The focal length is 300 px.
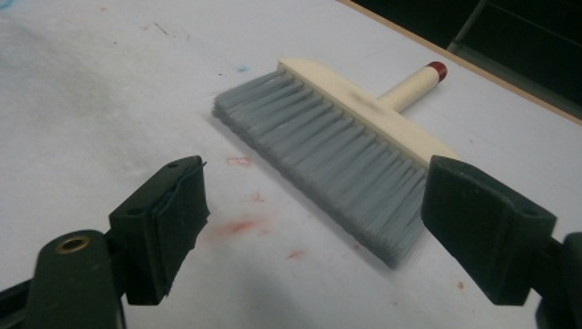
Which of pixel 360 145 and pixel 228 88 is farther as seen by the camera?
pixel 228 88

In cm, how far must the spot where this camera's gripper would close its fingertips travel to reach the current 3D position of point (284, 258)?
5.4

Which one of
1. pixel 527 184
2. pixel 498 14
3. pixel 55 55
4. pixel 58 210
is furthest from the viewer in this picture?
pixel 498 14

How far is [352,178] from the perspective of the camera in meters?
0.174

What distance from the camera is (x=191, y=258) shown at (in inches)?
5.37

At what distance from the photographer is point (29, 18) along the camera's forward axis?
225 millimetres

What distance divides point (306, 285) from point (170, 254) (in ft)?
0.277

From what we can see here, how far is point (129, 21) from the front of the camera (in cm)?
26.0

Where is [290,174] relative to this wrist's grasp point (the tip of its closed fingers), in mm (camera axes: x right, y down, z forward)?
(-9, 0, 62)

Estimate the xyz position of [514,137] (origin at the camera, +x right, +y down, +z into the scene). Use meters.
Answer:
(0.217, -0.026, 0.287)

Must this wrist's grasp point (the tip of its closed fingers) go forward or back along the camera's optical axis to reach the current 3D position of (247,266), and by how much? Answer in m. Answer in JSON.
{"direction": "forward", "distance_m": 0.027}

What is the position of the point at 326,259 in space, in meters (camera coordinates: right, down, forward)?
(0.018, 0.049, 0.152)

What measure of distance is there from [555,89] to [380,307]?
65.62 inches

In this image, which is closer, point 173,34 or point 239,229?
point 239,229

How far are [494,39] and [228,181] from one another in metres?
1.641

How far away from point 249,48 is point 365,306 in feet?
0.774

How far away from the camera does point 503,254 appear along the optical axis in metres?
0.069

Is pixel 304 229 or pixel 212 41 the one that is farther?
pixel 212 41

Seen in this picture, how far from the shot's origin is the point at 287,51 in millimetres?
294

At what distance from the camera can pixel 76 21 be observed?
9.42 inches

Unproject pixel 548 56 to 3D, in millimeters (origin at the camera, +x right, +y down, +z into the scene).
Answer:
(1108, -462, 1274)

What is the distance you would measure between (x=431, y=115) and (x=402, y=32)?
0.891 feet

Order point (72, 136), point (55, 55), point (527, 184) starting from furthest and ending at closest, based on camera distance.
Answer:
point (527, 184), point (55, 55), point (72, 136)

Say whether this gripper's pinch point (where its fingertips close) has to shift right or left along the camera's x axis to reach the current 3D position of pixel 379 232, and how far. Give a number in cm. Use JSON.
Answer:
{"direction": "right", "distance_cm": 3.8}

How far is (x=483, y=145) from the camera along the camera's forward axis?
0.263 meters

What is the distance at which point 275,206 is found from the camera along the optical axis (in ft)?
0.543

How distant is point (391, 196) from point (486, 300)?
0.073 meters
